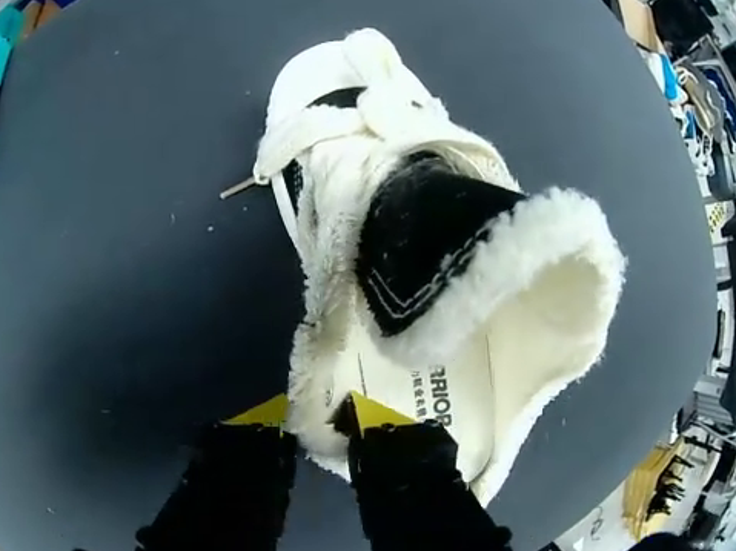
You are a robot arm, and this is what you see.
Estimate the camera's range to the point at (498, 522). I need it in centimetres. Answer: 18.6 cm
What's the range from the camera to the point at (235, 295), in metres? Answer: 0.161 m
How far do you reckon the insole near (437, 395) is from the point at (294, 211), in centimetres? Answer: 11.2 cm
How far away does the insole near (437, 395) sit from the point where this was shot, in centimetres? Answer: 12.0 cm
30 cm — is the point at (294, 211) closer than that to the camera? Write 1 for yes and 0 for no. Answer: 1
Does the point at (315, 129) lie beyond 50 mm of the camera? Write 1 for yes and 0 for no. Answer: 1
